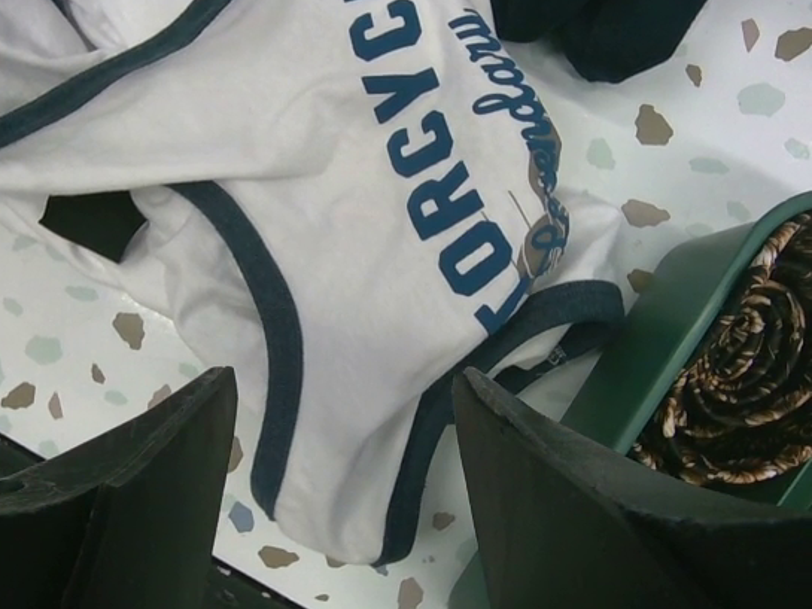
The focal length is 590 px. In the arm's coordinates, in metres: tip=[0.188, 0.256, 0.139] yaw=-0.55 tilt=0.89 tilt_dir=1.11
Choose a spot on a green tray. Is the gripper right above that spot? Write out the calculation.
Green tray: pixel (663, 332)
Spot straight below the gripper: (366, 358)
Error right in the image ≈ 0.105 m
Error up in the image ≈ 0.010 m
Image right, in the arm's axes = (cos(yaw), sin(yaw)) = (cos(-0.55), sin(-0.55)) = (0.853, -0.523)
Image up, in the arm's axes = (-sin(yaw), cos(yaw)) = (0.523, 0.853)
Move = error right · image right + error up · image up = 0.105 · (0.853, -0.523) + 0.010 · (0.523, 0.853) = (0.095, -0.046) m
Goal = tip + move = (0.188, 0.256) + (0.095, -0.046) = (0.283, 0.210) m
Length of the move = √(0.095² + (-0.046)²) = 0.106 m
Lined up (within 0.02 m)? 0.106 ≥ 0.02, so no
